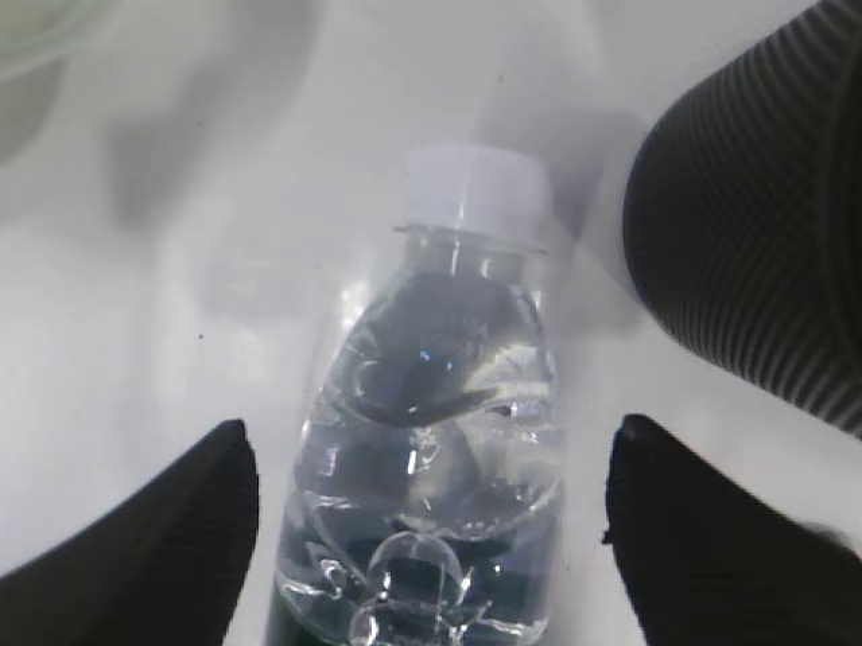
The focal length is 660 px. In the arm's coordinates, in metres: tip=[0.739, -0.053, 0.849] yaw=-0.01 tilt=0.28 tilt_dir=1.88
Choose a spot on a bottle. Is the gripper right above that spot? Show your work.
Bottle: pixel (437, 470)
Spot straight below the gripper: (428, 433)
Offset right in the image ≈ 0.002 m
Offset up in the image ≈ -0.006 m
Image right, in the arm's axes = (cos(yaw), sin(yaw)) = (cos(-0.01), sin(-0.01)) = (1.000, -0.010)
Image up, in the arm's axes = (-sin(yaw), cos(yaw)) = (0.010, 1.000)
Move = offset right × image right + offset up × image up = 0.002 × (1.000, -0.010) + (-0.006) × (0.010, 1.000) = (0.002, -0.006) m
Goal = tip + move = (0.739, -0.053) + (0.002, -0.006) = (0.741, -0.059) m
Length of the move = √(0.002² + (-0.006)²) = 0.006 m
Lined up (within 0.02 m)? 0.006 < 0.02, so yes
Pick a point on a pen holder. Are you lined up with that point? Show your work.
Pen holder: pixel (756, 203)
Spot straight below the gripper: (428, 433)
Offset right in the image ≈ 0.048 m
Offset up in the image ≈ 0.042 m
Image right, in the arm's axes = (cos(yaw), sin(yaw)) = (cos(-0.01), sin(-0.01)) = (1.000, -0.010)
Image up, in the arm's axes = (-sin(yaw), cos(yaw)) = (0.010, 1.000)
Move = offset right × image right + offset up × image up = 0.048 × (1.000, -0.010) + 0.042 × (0.010, 1.000) = (0.048, 0.042) m
Goal = tip + move = (0.739, -0.053) + (0.048, 0.042) = (0.787, -0.011) m
Length of the move = √(0.048² + 0.042²) = 0.064 m
Lined up (within 0.02 m)? 0.064 ≥ 0.02, so no
